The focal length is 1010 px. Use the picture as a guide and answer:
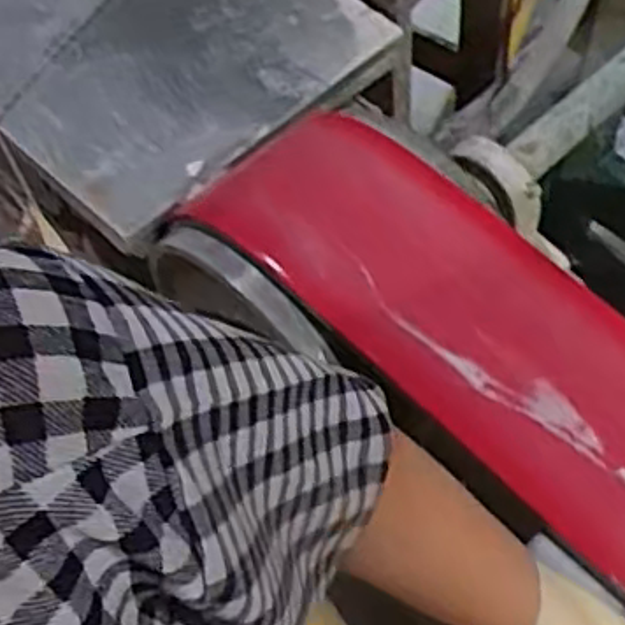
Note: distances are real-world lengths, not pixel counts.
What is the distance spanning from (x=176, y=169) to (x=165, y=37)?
12.8 centimetres

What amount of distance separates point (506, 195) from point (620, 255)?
29.81 inches

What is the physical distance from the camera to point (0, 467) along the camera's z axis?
0.195m

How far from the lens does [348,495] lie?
39.5 cm

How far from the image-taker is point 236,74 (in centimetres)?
85.9

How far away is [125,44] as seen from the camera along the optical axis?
85.8 cm

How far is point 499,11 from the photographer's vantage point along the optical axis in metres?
1.410

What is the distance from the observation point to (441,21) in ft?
4.553

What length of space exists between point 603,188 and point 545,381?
2.896 feet

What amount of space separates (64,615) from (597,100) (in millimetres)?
803

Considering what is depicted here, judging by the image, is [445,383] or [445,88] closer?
[445,383]

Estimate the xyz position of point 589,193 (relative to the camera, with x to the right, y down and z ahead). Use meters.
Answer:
(0.408, -0.175, 1.459)

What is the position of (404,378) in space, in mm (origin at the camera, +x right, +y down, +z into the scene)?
(58, 41, 629)

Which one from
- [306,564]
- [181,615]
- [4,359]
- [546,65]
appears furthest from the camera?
[546,65]

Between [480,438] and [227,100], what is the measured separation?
375 millimetres

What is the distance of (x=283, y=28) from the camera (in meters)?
0.874

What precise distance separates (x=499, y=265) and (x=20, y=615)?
0.502 metres

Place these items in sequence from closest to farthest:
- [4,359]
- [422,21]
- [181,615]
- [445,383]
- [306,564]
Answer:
[4,359], [181,615], [306,564], [445,383], [422,21]

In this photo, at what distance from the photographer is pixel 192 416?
261 mm

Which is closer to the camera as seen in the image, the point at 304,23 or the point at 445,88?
the point at 304,23

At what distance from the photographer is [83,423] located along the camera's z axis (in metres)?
0.211

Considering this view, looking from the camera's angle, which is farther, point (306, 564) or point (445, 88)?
point (445, 88)

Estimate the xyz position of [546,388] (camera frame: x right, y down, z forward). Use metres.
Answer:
(0.147, 0.048, 0.621)
